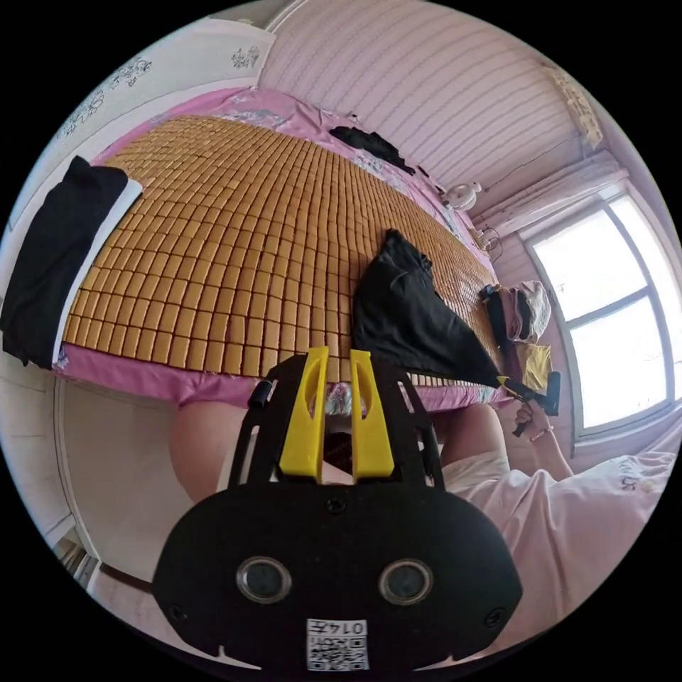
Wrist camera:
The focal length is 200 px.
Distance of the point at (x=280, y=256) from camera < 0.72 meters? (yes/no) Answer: Yes.
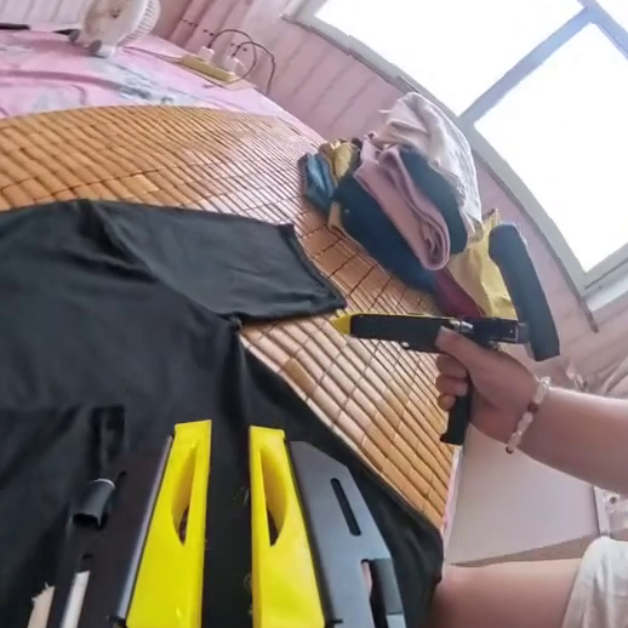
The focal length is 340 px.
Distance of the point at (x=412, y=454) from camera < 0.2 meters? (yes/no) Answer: No.
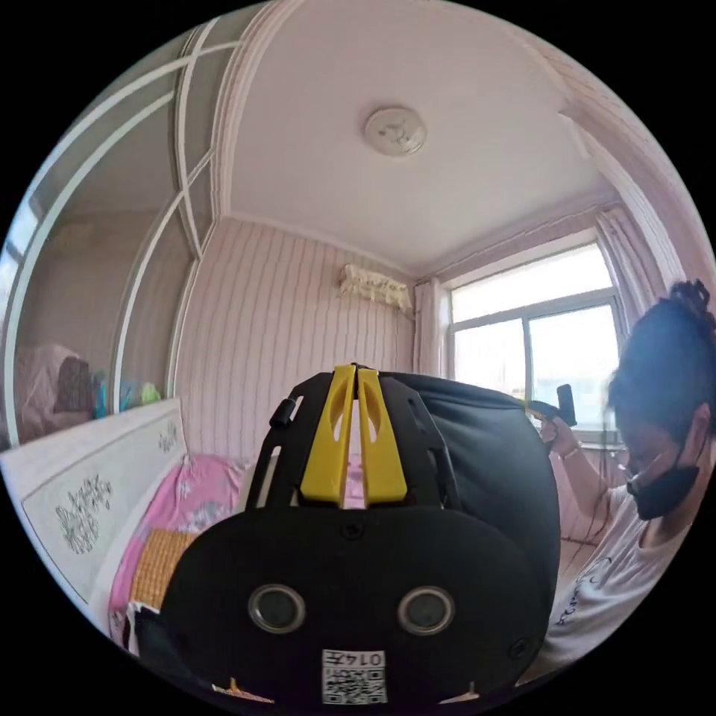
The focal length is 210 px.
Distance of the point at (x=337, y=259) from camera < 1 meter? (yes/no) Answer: No.
